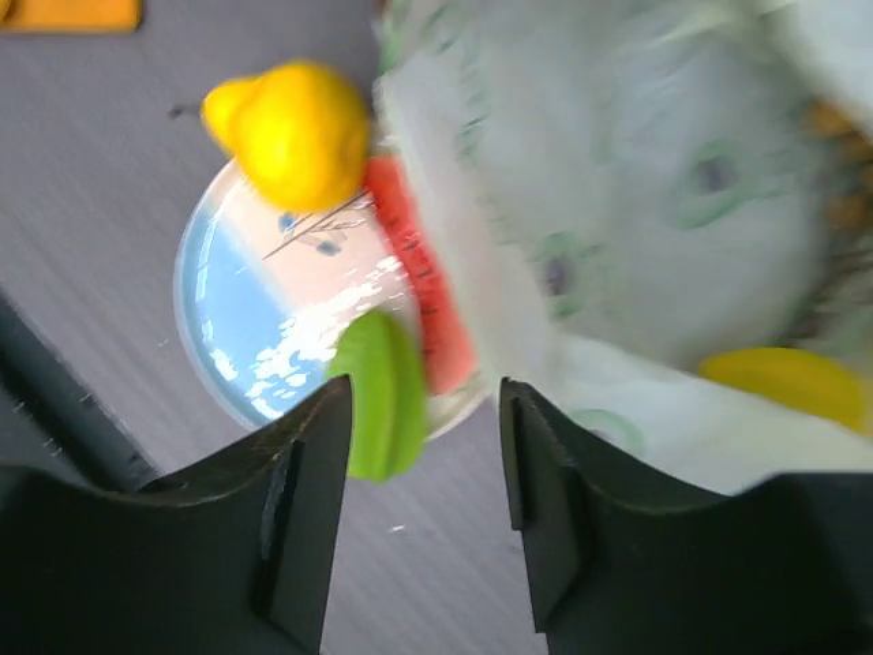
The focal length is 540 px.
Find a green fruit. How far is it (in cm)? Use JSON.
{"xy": [377, 354], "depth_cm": 29.5}
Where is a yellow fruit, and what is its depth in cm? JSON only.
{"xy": [292, 123], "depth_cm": 25.9}
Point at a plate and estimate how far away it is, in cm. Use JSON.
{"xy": [268, 299], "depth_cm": 33.1}
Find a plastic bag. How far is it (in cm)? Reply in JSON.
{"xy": [647, 280], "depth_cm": 34.1}
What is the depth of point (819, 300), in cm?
34.1
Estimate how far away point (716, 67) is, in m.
0.33
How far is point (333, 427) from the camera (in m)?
0.11
